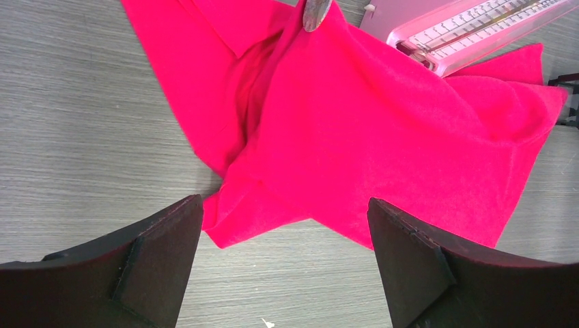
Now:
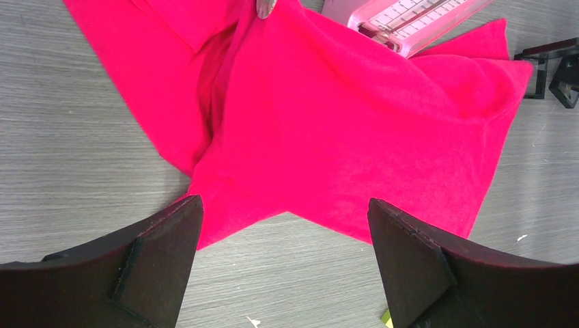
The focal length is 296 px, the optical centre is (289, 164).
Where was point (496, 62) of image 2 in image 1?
[530, 86]
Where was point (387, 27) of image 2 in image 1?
[425, 46]
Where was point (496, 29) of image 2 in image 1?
[531, 54]
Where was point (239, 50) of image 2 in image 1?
[282, 60]
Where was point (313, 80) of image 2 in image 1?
[349, 93]
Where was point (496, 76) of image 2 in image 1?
[529, 100]
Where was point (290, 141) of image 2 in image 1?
[321, 150]
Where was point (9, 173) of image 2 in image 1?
[58, 160]
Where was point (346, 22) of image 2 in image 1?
[385, 39]
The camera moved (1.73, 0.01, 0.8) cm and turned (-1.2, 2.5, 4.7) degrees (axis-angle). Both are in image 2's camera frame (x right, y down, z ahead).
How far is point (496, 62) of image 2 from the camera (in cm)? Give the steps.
Match in image 1: (530, 86)
Lens distortion: small
With the camera's turn undone = (530, 86) rotated by (1.2, -2.5, -4.7) degrees = (504, 64)
Shift in x = 504 - 496 = 8 px, too small to triangulate
Depth by eye ≈ 39.7 cm
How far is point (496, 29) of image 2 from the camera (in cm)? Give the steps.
Match in image 1: (531, 54)
Lens distortion: small
With the camera's turn undone = (531, 54) rotated by (1.2, -2.5, -4.7) degrees = (502, 32)
Shift in x = 502 - 496 = 6 px, too small to triangulate
Depth by eye ≈ 44.0 cm
